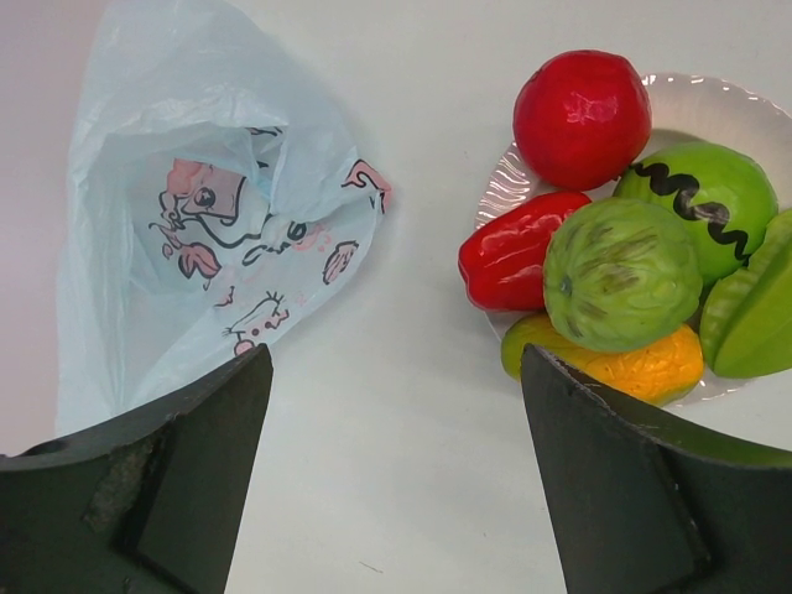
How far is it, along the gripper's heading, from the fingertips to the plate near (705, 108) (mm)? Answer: 188 mm in the pointing direction.
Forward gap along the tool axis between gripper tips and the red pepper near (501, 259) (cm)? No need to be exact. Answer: Close to 12 cm.
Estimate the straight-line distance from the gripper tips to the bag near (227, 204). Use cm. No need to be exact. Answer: Around 42 cm to the bag near (227, 204).
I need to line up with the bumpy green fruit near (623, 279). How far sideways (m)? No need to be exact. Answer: For the bumpy green fruit near (623, 279): 0.09 m to the right.
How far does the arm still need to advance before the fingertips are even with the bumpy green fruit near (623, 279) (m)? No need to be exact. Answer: Roughly 0.05 m ahead of the tips.
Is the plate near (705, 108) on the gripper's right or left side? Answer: Going by the photo, right.
